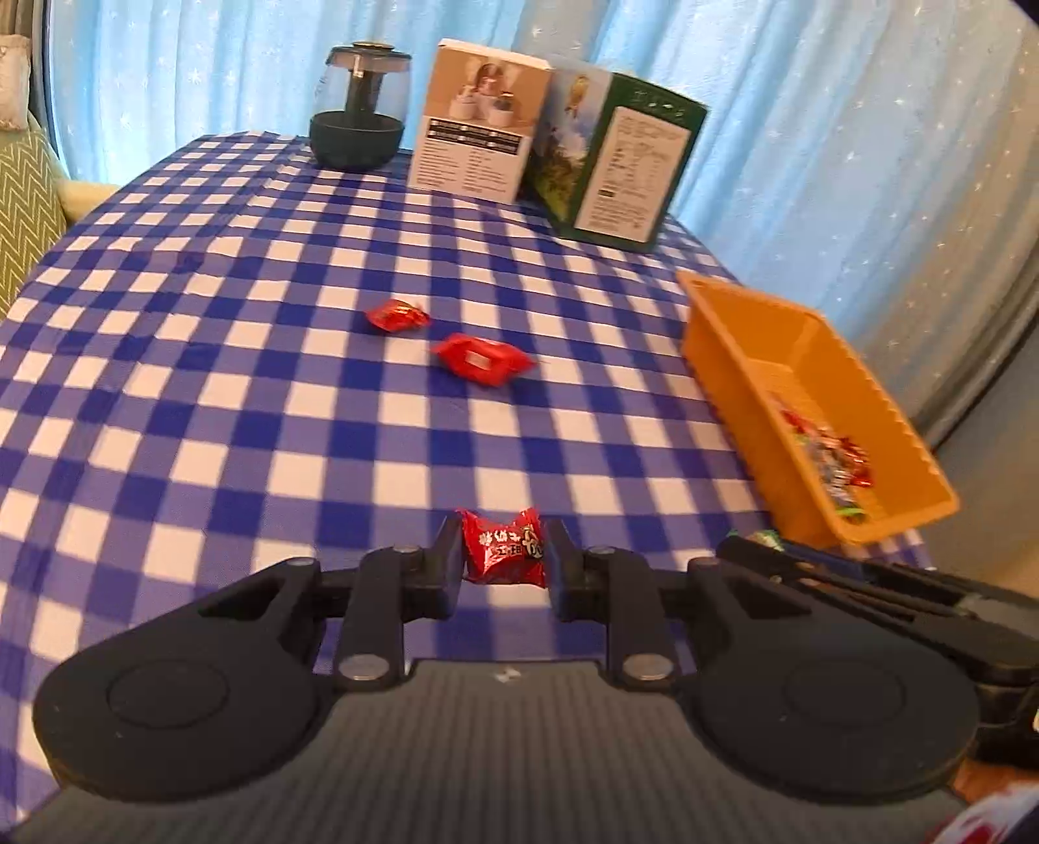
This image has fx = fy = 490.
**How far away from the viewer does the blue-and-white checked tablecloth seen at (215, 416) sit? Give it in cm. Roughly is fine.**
Around 24 centimetres.

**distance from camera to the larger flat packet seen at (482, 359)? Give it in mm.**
Around 304 millimetres.

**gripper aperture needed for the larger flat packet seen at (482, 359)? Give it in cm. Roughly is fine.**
Around 3 centimetres.

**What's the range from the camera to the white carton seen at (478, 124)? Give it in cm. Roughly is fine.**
Around 49 centimetres.

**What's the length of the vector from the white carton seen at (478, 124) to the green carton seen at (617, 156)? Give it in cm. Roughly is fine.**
Around 17 centimetres.

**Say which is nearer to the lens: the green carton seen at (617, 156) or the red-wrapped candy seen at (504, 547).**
The red-wrapped candy.

